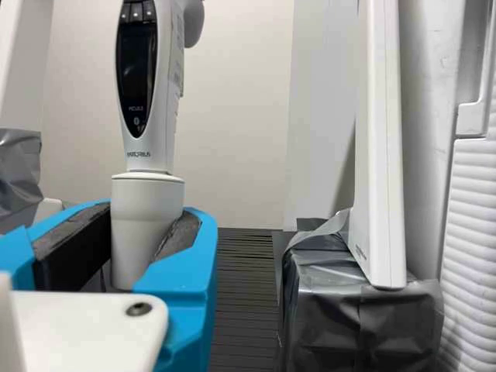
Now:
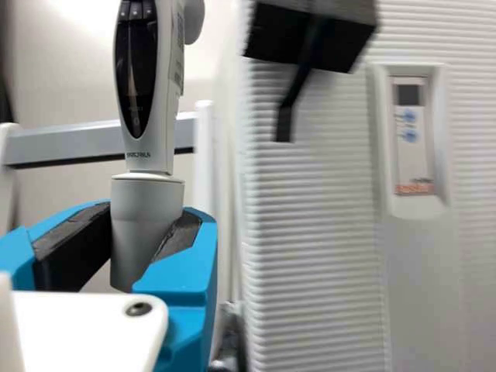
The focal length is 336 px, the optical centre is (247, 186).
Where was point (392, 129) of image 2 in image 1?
out of view
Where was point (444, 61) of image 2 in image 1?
out of view
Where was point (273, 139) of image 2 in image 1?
out of view
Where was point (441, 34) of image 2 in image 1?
out of view
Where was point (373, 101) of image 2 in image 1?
out of view
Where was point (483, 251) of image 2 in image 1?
out of view
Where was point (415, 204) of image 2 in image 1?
out of view
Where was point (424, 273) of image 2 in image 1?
out of view
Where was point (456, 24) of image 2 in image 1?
out of view
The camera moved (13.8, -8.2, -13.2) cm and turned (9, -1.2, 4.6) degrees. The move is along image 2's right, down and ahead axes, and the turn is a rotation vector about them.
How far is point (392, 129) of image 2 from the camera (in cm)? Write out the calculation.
Same point in image 1: out of view, so can't triangulate
Depth by eye ≈ 31.9 cm
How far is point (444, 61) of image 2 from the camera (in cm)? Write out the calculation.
Same point in image 1: out of view, so can't triangulate
Depth by eye ≈ 32.3 cm
